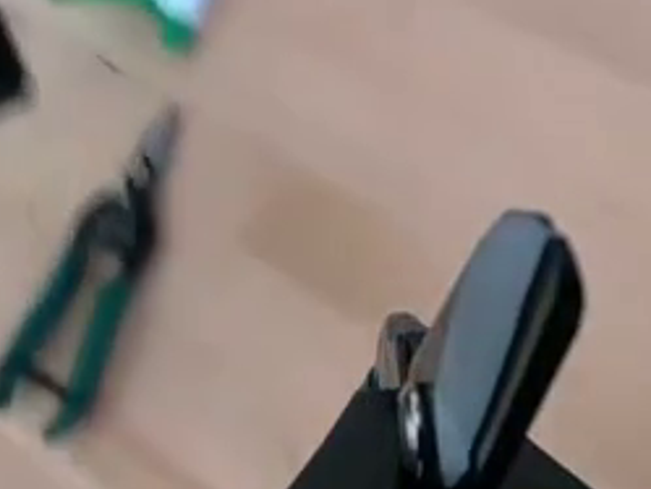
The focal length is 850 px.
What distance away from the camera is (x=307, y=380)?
1.184ft

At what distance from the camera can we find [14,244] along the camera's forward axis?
1.467 ft

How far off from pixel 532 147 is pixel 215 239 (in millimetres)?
149

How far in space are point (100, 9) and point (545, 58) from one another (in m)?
0.242

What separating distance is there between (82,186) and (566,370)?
10.13 inches

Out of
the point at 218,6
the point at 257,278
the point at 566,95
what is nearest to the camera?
the point at 566,95

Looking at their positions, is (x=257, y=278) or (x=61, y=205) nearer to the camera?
(x=257, y=278)

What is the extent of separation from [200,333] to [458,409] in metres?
0.317

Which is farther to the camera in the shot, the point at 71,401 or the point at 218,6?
the point at 218,6

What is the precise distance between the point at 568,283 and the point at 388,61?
323mm

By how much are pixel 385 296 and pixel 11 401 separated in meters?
0.194

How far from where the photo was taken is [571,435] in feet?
1.023

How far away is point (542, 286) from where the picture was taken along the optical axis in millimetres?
73

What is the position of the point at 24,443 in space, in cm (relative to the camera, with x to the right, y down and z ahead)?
(-14.7, 9.7, 41.3)

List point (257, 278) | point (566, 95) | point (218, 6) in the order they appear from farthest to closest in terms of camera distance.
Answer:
point (218, 6) → point (257, 278) → point (566, 95)

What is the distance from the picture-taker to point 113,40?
1.488 ft

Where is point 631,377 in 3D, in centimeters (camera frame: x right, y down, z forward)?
(11.3, 4.9, 30.8)

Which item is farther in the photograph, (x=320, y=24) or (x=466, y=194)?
(x=320, y=24)

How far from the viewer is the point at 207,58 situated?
42.6cm

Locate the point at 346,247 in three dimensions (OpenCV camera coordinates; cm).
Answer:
(0.9, 0.1, 36.9)

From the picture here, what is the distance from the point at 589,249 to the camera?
12.87 inches

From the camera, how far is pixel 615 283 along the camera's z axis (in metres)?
0.320

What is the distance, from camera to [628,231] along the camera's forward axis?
1.059ft
